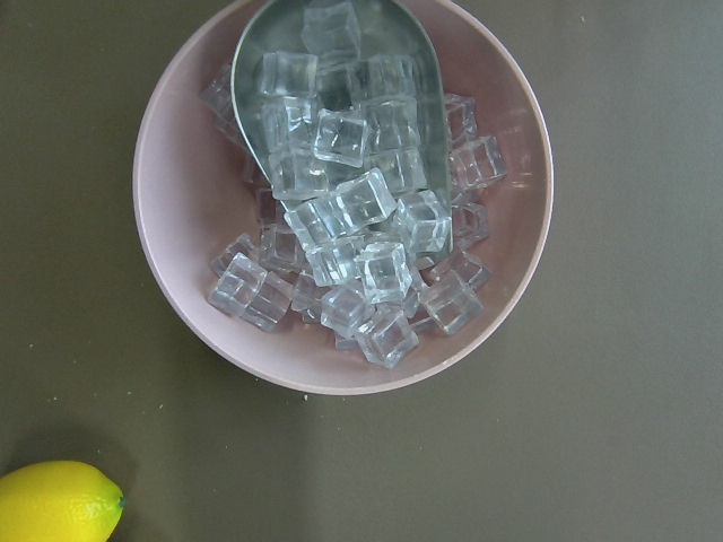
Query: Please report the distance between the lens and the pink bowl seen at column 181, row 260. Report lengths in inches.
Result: 10.8 inches
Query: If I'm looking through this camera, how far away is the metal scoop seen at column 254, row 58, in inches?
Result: 9.8 inches
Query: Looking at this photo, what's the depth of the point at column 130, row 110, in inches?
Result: 13.7 inches
